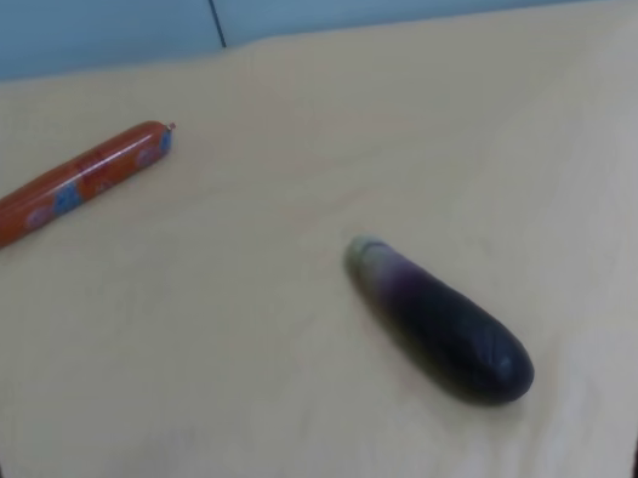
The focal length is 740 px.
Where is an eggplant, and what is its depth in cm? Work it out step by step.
Position in the image: (443, 319)
Opposite edges: (412, 351), (458, 292)
Apparent size = √((458 − 412)² + (351 − 292)²) = 75 px
Real size ≈ 4.5 cm
Distance from the camera = focal length × real size / apparent size = 740 × 4.5 / 75 = 44.4 cm
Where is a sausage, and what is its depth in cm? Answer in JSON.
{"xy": [72, 185], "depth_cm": 52.7}
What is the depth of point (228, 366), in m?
0.448
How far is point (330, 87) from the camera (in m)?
0.599
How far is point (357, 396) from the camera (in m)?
0.427
